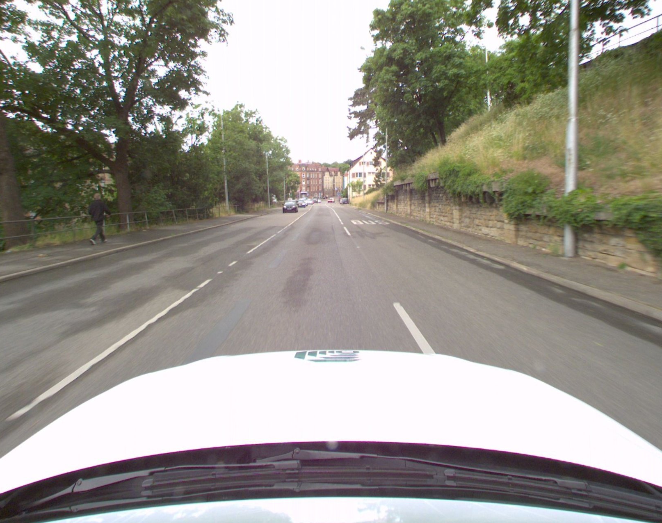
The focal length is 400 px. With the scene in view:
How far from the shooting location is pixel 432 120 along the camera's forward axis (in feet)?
88.0

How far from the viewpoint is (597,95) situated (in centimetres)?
1447

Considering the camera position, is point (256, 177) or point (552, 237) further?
point (256, 177)

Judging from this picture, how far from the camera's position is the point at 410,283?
7.27 metres

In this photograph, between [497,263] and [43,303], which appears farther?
[497,263]

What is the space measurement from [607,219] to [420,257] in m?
4.01

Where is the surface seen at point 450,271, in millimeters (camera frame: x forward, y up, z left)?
(8431, -164, -2462)

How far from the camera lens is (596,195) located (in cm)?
843

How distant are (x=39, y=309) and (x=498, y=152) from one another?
1504cm

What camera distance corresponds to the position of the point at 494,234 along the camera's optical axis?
13.8m

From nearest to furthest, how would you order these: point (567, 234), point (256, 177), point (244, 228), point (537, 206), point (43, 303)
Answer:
point (43, 303) < point (567, 234) < point (537, 206) < point (244, 228) < point (256, 177)

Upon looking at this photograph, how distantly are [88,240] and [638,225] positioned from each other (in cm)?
1500

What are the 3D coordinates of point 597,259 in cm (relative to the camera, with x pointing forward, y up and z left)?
(864, 9, -562)

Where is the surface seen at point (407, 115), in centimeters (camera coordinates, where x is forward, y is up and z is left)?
(3099, 1164, -615)

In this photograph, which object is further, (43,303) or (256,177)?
(256,177)

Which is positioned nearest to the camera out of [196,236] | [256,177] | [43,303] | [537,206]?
[43,303]

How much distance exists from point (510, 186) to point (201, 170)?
25.6m

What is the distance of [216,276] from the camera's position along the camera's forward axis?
8.06 metres

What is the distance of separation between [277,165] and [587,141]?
66.7 m

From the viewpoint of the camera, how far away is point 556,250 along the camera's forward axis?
380 inches

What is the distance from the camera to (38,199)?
16.0m

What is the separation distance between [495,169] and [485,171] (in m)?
0.73

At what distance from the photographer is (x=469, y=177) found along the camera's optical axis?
15218mm
